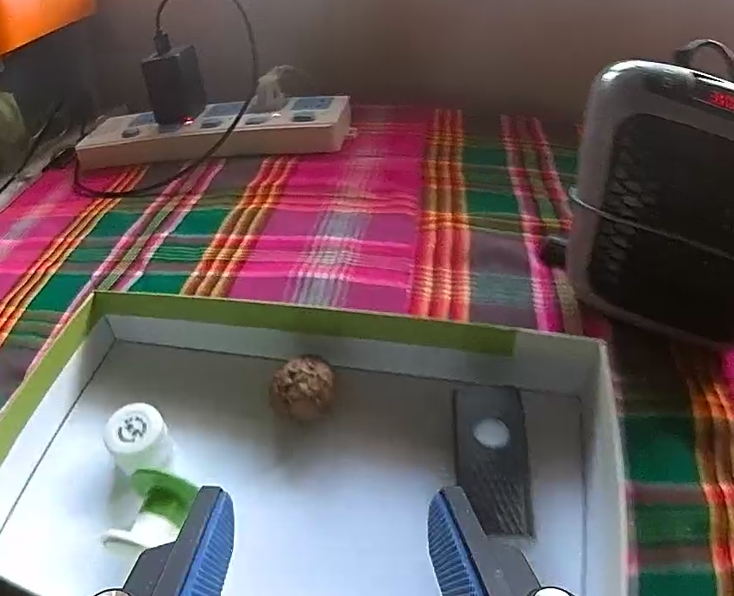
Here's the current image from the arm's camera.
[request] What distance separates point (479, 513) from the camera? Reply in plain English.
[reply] It's 16cm away.
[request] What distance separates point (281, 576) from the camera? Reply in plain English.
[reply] It's 17cm away.
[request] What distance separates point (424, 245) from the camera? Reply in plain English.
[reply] It's 32cm away.
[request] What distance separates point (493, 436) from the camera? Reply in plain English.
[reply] It's 19cm away.
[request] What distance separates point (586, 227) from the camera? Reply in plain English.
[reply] It's 24cm away.
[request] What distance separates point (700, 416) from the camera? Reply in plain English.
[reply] It's 21cm away.
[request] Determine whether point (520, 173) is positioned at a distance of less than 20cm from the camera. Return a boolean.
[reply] false
